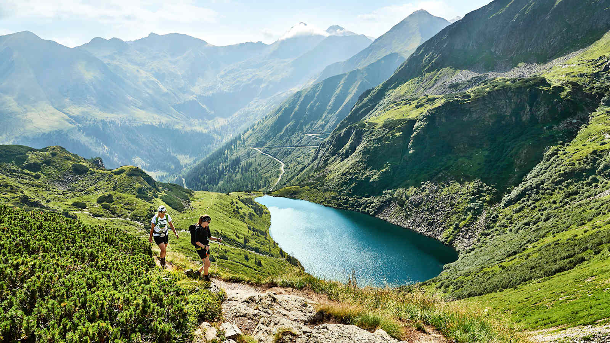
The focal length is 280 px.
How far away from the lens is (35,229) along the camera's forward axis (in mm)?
17141

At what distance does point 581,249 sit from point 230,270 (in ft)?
220

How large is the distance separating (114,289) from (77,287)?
4.11 feet

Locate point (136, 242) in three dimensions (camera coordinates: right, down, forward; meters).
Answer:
(-12.25, 5.19, 20.02)

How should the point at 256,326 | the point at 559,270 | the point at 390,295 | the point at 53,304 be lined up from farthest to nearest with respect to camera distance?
the point at 559,270
the point at 390,295
the point at 256,326
the point at 53,304

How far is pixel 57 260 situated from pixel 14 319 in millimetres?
5931

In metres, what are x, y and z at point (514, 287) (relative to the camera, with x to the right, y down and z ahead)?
(36.05, 19.91, 47.44)

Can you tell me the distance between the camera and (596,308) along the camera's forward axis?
68.8 ft

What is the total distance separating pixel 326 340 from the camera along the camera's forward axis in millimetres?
10750

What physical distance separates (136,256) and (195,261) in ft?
56.9

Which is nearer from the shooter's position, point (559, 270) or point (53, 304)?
point (53, 304)

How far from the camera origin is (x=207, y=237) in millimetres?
17281

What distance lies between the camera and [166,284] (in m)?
12.5

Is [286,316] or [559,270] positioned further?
[559,270]

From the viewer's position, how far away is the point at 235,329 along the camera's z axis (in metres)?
11.2

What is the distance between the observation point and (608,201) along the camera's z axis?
6594 cm

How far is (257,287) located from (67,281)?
1095 centimetres

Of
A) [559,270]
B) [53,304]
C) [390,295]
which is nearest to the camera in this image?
[53,304]

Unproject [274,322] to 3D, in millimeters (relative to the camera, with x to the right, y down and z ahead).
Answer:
(-1346, 6697, 12242)

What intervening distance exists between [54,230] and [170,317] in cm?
1358

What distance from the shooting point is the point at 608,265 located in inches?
1266

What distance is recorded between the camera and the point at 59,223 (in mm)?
19234

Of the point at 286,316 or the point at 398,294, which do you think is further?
the point at 398,294
